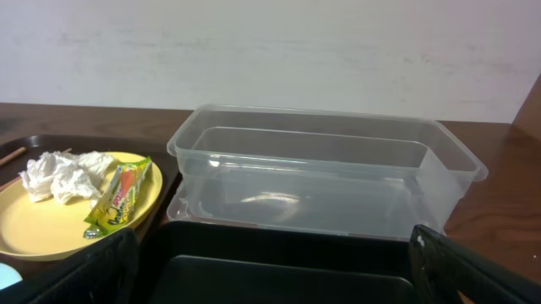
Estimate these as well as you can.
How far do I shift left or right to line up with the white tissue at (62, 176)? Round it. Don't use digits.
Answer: left by twenty-five centimetres
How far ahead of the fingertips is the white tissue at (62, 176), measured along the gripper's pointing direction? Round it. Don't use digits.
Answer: twenty-one centimetres
